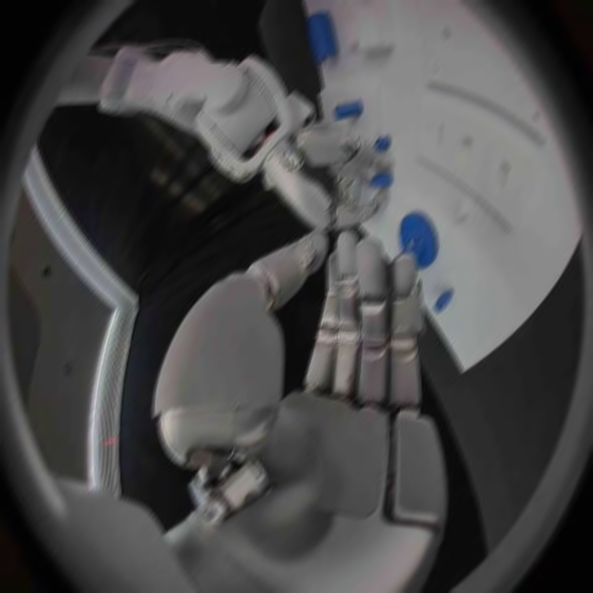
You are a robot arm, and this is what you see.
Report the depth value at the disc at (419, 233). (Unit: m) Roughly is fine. 0.17 metres
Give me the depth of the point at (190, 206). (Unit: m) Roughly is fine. 0.98 metres
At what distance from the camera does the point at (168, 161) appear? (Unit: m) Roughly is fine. 0.73 metres
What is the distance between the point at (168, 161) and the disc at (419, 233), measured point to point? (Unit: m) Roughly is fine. 1.26 metres
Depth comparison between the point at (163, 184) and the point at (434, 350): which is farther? The point at (163, 184)
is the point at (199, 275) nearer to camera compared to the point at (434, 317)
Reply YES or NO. NO
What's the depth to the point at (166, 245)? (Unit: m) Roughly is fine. 1.05 metres
